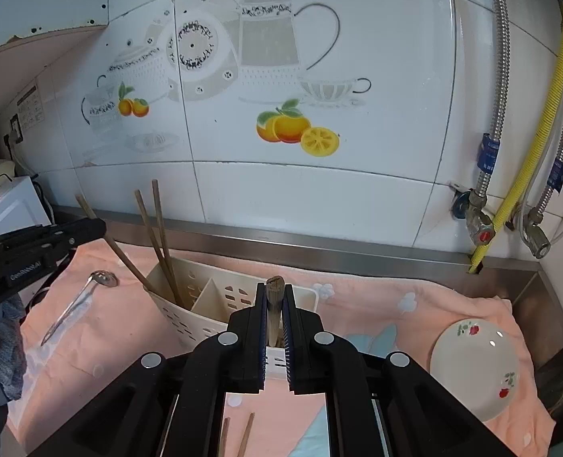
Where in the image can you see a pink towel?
(372, 302)

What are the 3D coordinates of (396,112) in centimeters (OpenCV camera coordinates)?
(12.9, -12.9, 23.3)

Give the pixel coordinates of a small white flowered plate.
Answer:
(474,370)

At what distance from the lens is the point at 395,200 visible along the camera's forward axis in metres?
0.299

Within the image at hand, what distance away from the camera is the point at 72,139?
0.336m

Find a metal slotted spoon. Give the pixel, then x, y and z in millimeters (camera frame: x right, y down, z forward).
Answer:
[105,279], at (-350, 102, 393)

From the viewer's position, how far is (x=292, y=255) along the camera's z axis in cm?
36.0

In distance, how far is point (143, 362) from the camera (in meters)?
0.059

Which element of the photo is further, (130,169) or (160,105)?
(130,169)

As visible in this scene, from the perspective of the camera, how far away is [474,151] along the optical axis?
0.748ft

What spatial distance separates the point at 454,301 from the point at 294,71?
0.402 metres

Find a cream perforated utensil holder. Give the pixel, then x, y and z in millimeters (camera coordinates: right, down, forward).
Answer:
(208, 298), at (-89, 86, 285)

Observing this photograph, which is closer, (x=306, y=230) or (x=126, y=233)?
(x=306, y=230)

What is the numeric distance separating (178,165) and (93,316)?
1.081 feet

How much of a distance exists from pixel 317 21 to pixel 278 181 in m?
0.208

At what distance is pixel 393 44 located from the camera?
18.6 centimetres

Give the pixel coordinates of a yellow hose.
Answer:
(541, 140)

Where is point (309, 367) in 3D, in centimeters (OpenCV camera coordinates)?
(0.9, 4.4, 7.0)

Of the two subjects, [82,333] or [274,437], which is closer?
[274,437]

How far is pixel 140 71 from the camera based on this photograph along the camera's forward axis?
0.248m

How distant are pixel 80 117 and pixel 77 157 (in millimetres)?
97

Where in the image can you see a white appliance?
(11, 206)

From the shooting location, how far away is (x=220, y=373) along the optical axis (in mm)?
62
